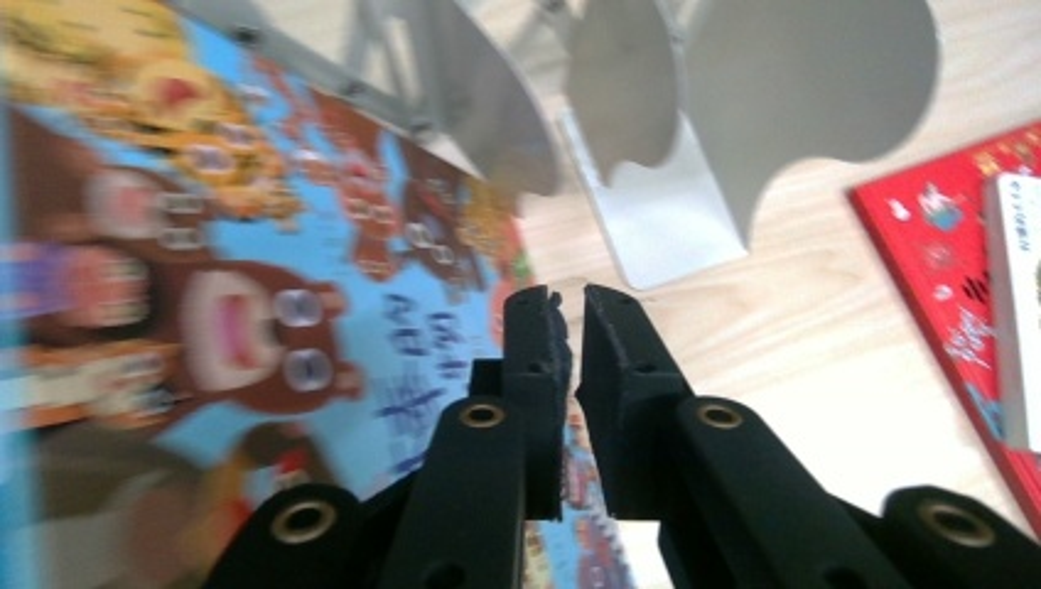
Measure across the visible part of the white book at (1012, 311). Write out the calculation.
Real span ≈ 17.5 cm
Endpoints: (1012, 175), (1012, 445)
Span in pixels = 445 - 175 = 270 px
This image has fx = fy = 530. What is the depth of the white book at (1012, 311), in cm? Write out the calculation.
Depth = focal length * real span / span in pixels = 530 * 17.5 / 270 = 34.4 cm
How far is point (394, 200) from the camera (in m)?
0.215
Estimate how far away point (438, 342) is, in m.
0.202
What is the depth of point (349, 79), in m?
0.237
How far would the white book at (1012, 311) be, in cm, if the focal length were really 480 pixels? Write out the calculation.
Depth = focal length * real span / span in pixels = 480 * 17.5 / 270 = 31.1 cm
